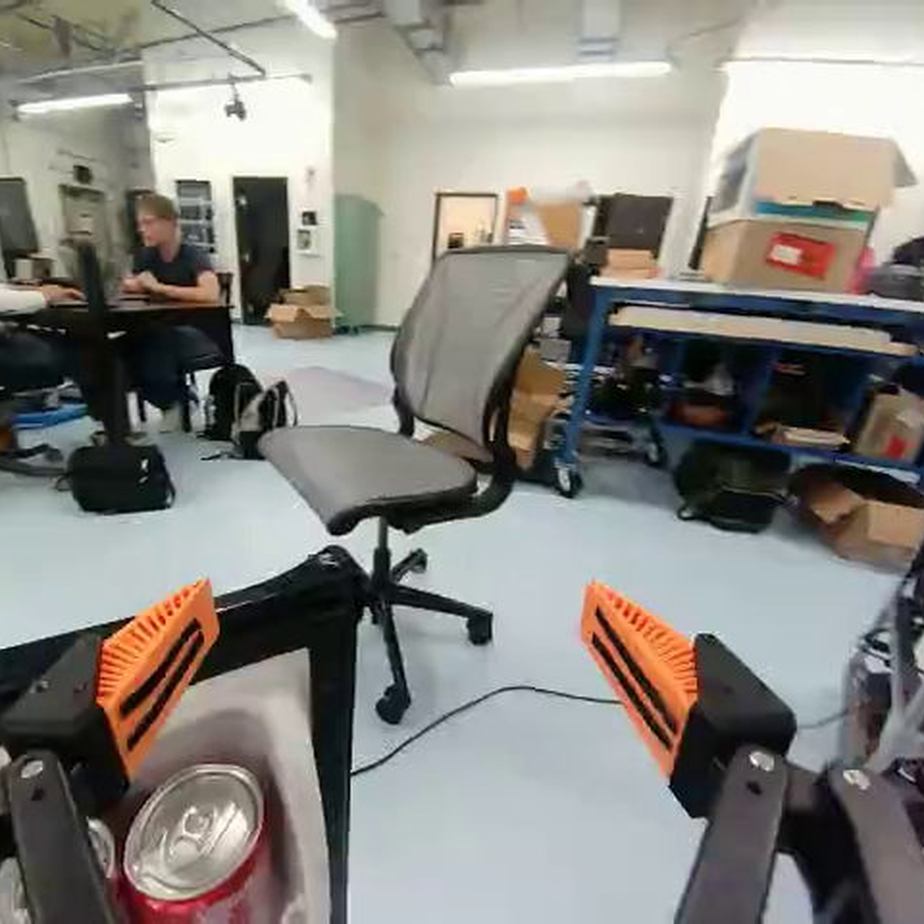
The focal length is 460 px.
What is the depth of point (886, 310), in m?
1.559
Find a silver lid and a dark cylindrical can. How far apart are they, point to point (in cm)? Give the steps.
Silver lid: pixel (195, 828), depth ~ 19.4 cm
Dark cylindrical can: pixel (199, 867), depth ~ 18.3 cm
Offset across the image ~ 1.0 cm
Depth offset = 19.4 - 18.3 = 1.1 cm
Distance = sqrt(offset across the image**2 + depth offset**2) = sqrt(1.0**2 + 1.1**2) = 1.5 cm
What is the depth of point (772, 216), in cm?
156.8
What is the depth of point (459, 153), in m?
5.826
